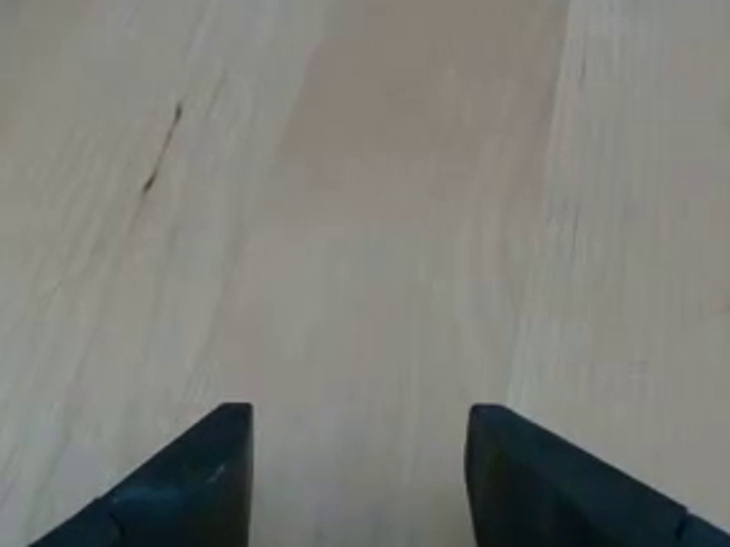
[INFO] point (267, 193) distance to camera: 14 centimetres
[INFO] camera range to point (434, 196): 15 centimetres
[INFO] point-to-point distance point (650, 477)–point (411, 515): 4 centimetres
